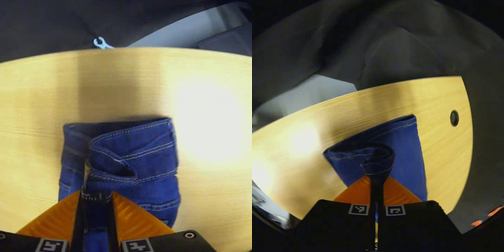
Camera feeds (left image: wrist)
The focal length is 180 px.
[INFO] nearest pick (the spot at (93,214), the jeans at pixel (132,163)): The spot at (93,214).
[INFO] nearest pick (the spot at (98,5), the spot at (118,54)): The spot at (118,54).
[INFO] farther target (the spot at (132,125), the spot at (95,178)): The spot at (132,125).
[INFO] the spot at (107,211) z-depth: 11.3 centimeters.
[INFO] depth at the spot at (109,66): 18.7 centimeters.
[INFO] straight-line distance the jeans at pixel (132,163) to the spot at (109,66): 12.5 centimeters.
